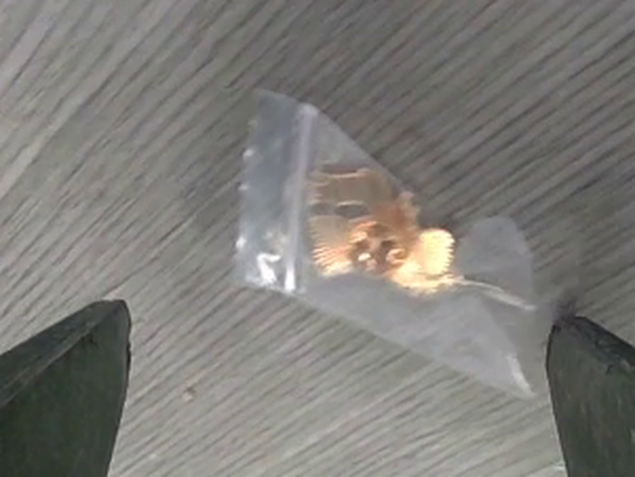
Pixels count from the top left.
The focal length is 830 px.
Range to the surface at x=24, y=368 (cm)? Around 11.3 centimetres.
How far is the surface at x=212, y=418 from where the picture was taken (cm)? Around 18.9 centimetres.
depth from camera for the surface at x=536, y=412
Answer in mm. 160 millimetres.
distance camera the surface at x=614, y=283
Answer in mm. Close to 143 millimetres.
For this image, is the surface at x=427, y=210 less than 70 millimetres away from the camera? No.
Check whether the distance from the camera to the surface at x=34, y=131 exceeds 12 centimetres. Yes.
